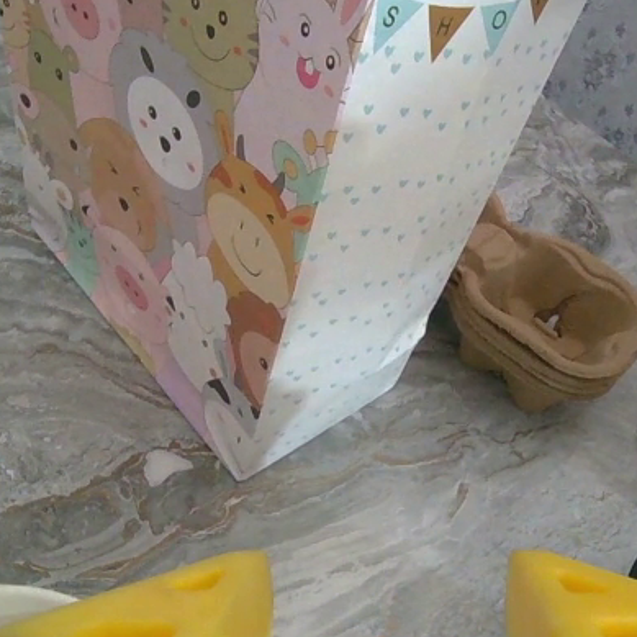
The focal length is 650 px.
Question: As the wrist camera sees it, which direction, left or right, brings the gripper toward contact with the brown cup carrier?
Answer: right

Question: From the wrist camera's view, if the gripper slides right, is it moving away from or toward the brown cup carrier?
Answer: toward

